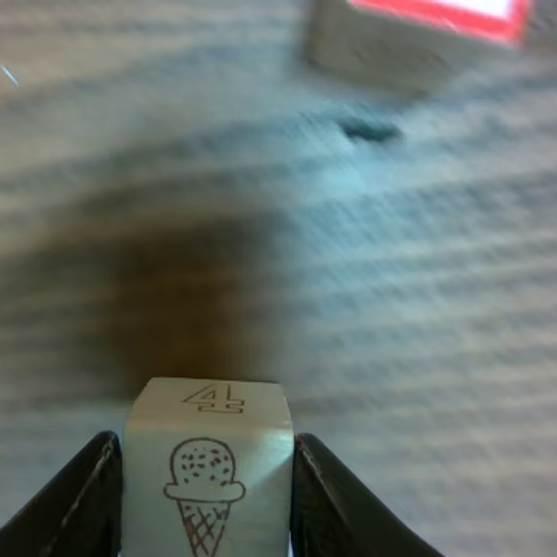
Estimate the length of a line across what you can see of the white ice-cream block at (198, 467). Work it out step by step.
Real size ~ 2.9 cm
Edge pixels: (125, 466), (292, 470)
Size in the image = sqrt((292 - 125)**2 + (470 - 466)**2) = 167 px
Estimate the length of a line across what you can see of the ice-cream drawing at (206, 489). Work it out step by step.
Real size ~ 1.7 cm
Edge pixels: (184, 441), (224, 528)
Size in the image = sqrt((224 - 184)**2 + (528 - 441)**2) = 96 px
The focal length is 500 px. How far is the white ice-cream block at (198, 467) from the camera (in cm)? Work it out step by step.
Distance = focal length * real size / size in the image = 500 * 2.9 / 167 = 8.7 cm
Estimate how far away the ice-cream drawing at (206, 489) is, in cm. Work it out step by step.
Distance = focal length * real size / size in the image = 500 * 1.7 / 96 = 8.9 cm
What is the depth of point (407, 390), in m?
0.115
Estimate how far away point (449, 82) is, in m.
0.106
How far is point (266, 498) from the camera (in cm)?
8.6
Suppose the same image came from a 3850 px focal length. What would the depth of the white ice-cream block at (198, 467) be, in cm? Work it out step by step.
Distance = focal length * real size / size in the image = 3850 * 2.9 / 167 = 66.9 cm
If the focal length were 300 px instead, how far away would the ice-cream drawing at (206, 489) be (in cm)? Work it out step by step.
Distance = focal length * real size / size in the image = 300 * 1.7 / 96 = 5.3 cm
